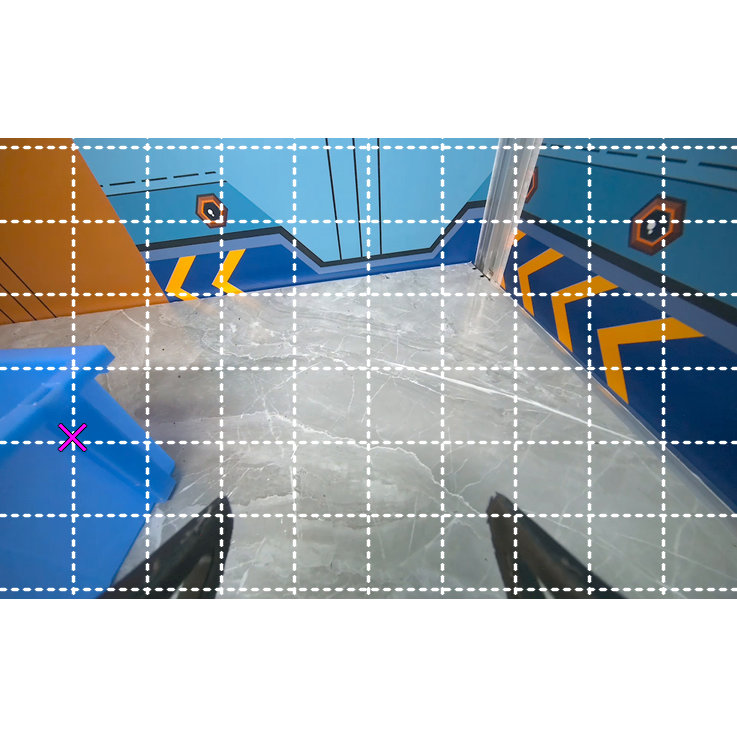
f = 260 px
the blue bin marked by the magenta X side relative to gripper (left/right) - left
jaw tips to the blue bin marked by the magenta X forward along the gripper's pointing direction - 44 millimetres
